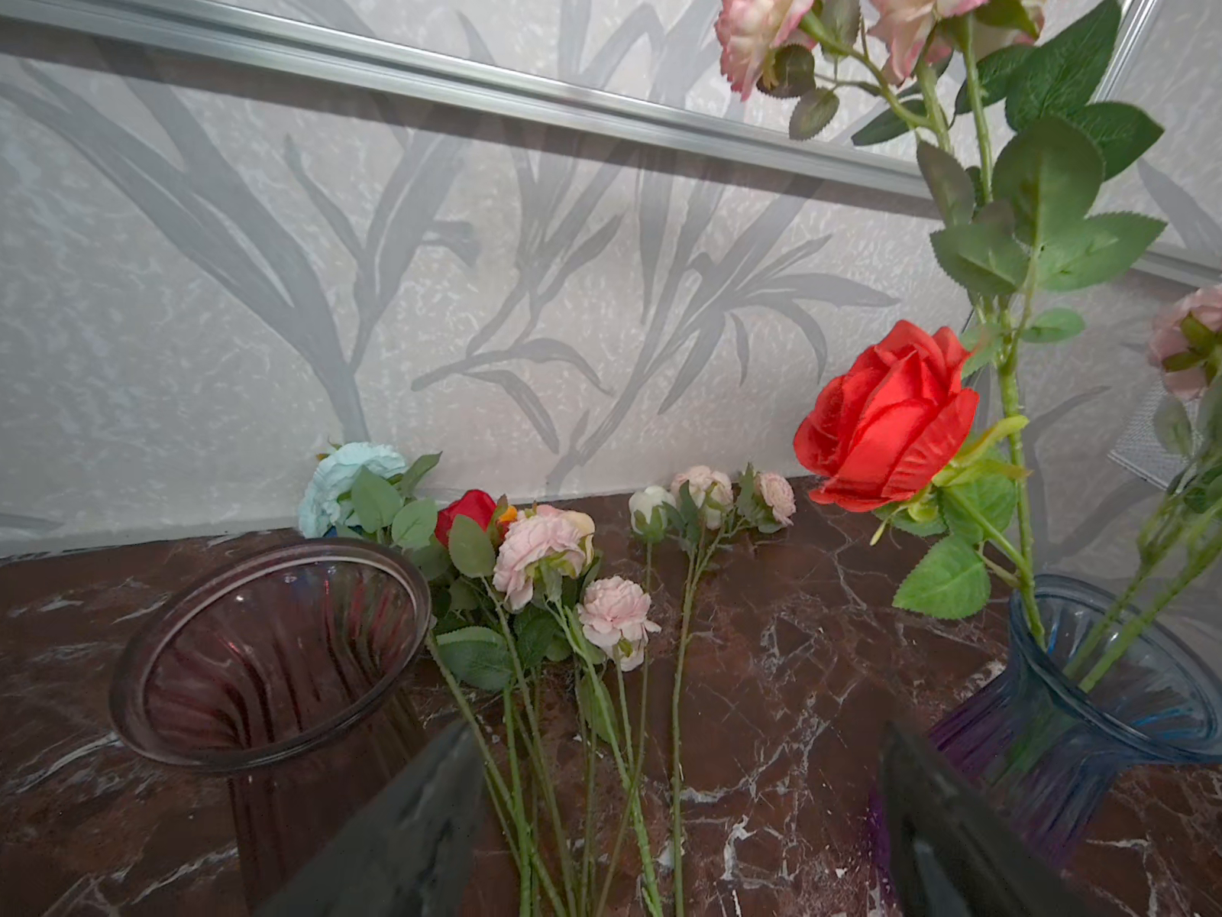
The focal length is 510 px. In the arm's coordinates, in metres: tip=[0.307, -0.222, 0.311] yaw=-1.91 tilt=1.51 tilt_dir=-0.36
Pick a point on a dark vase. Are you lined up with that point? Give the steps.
Dark vase: pixel (255, 692)
Going straight down, the gripper lands: below the image
Gap right in the image ≈ -0.155 m
Gap up in the image ≈ 0.091 m
Image right, in the arm's axes = (cos(yaw), sin(yaw)) = (cos(-1.91), sin(-1.91)) = (-0.333, -0.943)
Image up, in the arm's axes = (-sin(yaw), cos(yaw)) = (0.943, -0.333)
Move = gap right × image right + gap up × image up = -0.155 × (-0.333, -0.943) + 0.091 × (0.943, -0.333) = (0.137, 0.116) m
Goal = tip + move = (0.307, -0.222) + (0.137, 0.116) = (0.444, -0.106) m
Length of the move = √(0.137² + 0.116²) = 0.180 m
Lined up (within 0.02 m)? 0.180 ≥ 0.02, so no
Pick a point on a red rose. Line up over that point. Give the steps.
Red rose: pixel (887, 428)
Going straight down, the gripper lands: below the image
Gap right in the image ≈ 0.076 m
Gap up in the image ≈ 0.109 m
Image right, in the arm's axes = (cos(yaw), sin(yaw)) = (cos(-1.91), sin(-1.91)) = (-0.333, -0.943)
Image up, in the arm's axes = (-sin(yaw), cos(yaw)) = (0.943, -0.333)
Move = gap right × image right + gap up × image up = 0.076 × (-0.333, -0.943) + 0.109 × (0.943, -0.333) = (0.077, -0.108) m
Goal = tip + move = (0.307, -0.222) + (0.077, -0.108) = (0.384, -0.330) m
Length of the move = √(0.077² + (-0.108)²) = 0.133 m
Lined up before moving (within 0.02 m)? 0.133 ≥ 0.02, so no
